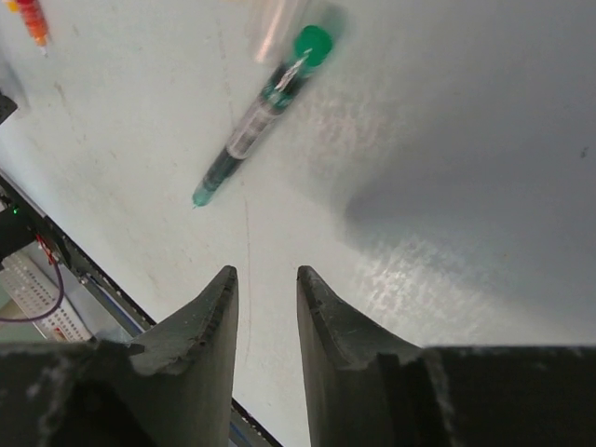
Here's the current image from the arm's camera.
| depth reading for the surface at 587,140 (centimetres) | 8.5 |
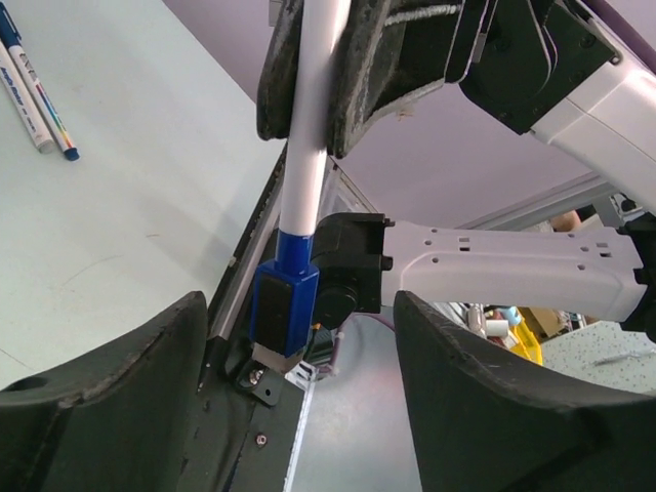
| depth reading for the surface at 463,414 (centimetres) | 8.4 |
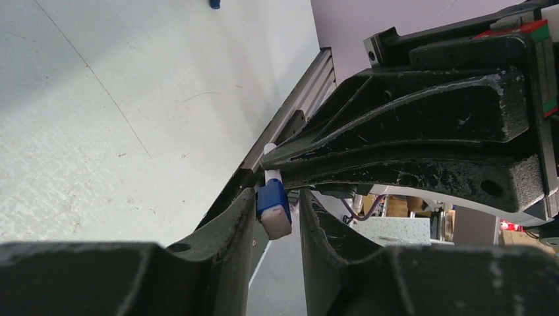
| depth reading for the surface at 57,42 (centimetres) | 17.6 |
